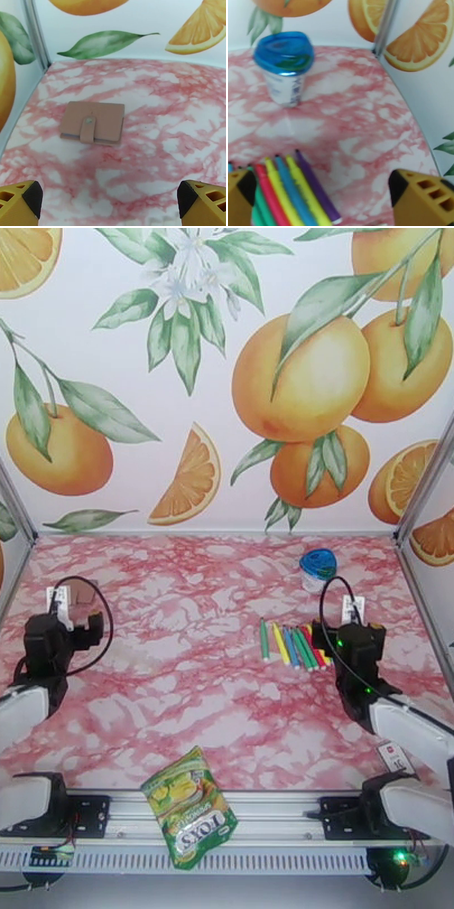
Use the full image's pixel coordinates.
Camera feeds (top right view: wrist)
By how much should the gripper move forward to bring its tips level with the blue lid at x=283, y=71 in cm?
roughly 13.4 cm
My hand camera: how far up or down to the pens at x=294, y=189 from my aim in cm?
8.7 cm down
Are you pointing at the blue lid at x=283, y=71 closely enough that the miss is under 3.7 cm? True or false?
false
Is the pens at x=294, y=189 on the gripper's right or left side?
left
